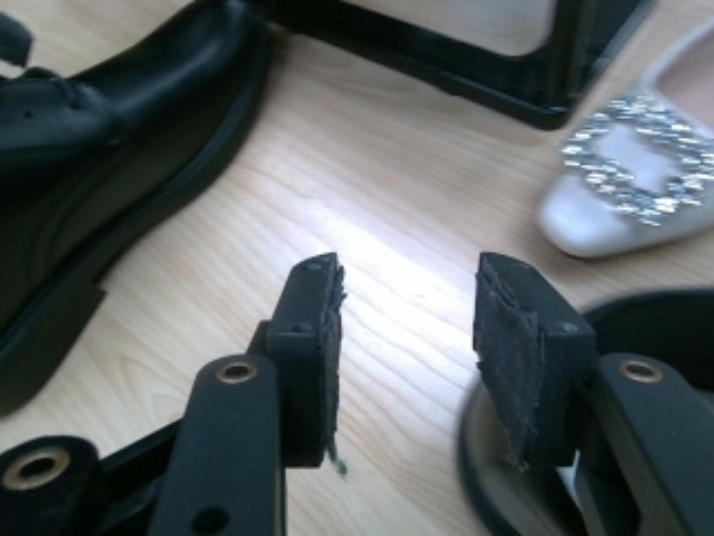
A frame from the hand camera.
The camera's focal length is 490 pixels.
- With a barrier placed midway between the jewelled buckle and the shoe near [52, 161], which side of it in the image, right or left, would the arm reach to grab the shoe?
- left
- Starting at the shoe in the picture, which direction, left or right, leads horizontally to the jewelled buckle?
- right
